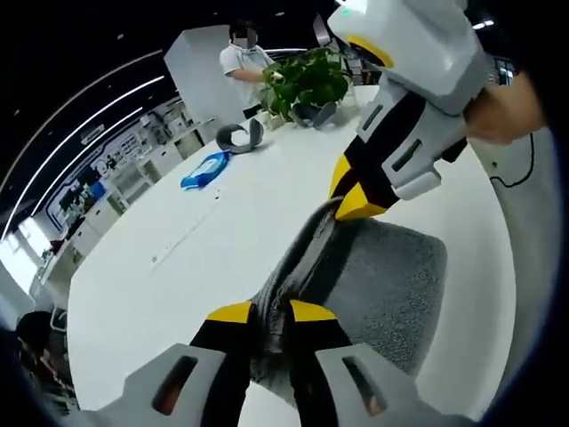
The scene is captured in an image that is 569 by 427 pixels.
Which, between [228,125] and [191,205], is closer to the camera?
[191,205]

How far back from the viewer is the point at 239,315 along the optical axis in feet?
0.277

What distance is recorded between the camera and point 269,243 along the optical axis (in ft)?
0.886

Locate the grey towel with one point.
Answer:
[391,285]

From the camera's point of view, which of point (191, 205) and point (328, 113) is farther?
point (328, 113)

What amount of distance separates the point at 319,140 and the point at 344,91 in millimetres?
284

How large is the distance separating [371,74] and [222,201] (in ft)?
23.850

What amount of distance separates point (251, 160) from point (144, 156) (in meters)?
2.526

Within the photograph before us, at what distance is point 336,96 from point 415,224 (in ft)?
1.791

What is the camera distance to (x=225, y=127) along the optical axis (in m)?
0.614

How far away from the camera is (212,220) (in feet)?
1.188

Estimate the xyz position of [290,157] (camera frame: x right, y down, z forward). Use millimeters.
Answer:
(32, -147, 461)

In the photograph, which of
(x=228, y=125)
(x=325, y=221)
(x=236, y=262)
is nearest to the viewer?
(x=325, y=221)

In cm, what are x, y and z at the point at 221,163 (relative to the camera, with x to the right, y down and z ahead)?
(-17.2, -16.4, 55.3)

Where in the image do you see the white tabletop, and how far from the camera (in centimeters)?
(222,222), 34.5 centimeters

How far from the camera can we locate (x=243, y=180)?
1.474ft

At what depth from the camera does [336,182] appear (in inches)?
6.35

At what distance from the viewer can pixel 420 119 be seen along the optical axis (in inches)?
2.96

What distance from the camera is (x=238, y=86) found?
124.0cm
